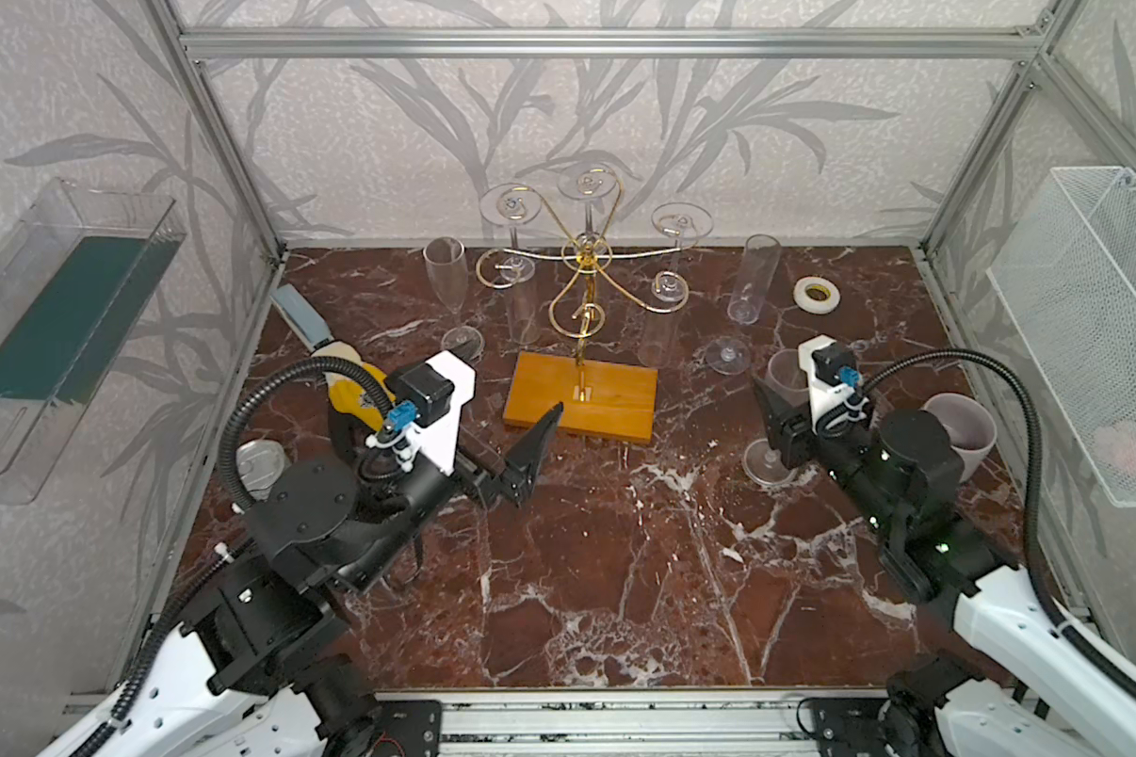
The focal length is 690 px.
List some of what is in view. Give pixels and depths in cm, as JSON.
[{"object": "back-right clear wine glass", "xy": [682, 223], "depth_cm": 80.2}, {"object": "front-centre clear wine glass", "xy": [759, 253], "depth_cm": 91.5}, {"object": "front-left clear wine glass", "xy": [446, 257], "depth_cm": 94.2}, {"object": "back-left clear wine glass", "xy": [511, 206], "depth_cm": 80.1}, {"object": "pink item in basket", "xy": [1126, 454], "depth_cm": 74.2}, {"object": "back-centre clear wine glass", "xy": [593, 185], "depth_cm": 82.6}]
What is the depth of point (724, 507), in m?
0.927
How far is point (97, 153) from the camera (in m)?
0.835
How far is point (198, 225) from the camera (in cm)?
105.9
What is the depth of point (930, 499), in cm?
58.1
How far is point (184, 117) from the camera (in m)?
1.018
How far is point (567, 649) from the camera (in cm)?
81.4
